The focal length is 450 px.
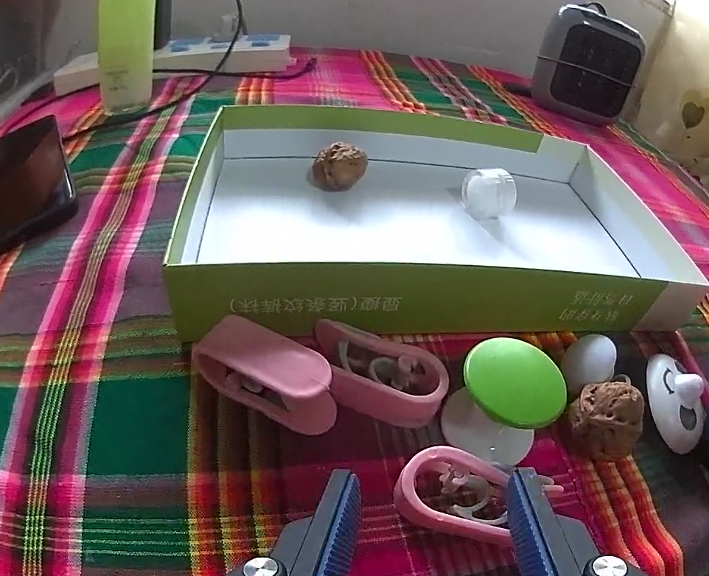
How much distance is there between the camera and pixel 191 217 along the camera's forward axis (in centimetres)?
17.8

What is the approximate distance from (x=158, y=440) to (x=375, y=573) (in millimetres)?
79

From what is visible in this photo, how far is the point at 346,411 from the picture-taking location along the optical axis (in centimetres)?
14.7

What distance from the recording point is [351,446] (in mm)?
137

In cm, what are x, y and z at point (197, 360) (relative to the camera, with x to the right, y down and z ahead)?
(-5.2, 2.2, 14.1)

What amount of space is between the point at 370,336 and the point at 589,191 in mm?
211

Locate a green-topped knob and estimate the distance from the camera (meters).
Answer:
(514, 382), 0.125 meters

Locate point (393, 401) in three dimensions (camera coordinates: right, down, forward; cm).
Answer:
(1.2, 3.5, 13.5)

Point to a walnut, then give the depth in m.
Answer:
(340,165), 0.227 m

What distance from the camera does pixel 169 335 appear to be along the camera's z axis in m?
0.162

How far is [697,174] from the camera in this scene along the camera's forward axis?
0.617 metres

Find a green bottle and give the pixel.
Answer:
[125, 27]

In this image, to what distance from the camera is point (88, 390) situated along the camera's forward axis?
142 mm

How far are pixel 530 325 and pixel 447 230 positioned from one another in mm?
73

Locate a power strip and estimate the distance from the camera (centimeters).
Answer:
[211,53], 38.7 centimeters

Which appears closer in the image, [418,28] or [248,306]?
[248,306]

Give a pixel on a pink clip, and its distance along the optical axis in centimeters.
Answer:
[448, 500], 11.7 centimeters

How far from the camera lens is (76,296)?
0.570 feet

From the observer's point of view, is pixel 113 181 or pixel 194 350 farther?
pixel 113 181

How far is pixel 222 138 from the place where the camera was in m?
0.251

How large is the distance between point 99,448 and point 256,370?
0.063 meters

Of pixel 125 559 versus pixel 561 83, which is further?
pixel 561 83

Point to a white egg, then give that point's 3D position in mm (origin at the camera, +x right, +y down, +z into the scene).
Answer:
(588, 362), at (85, 25, 147)
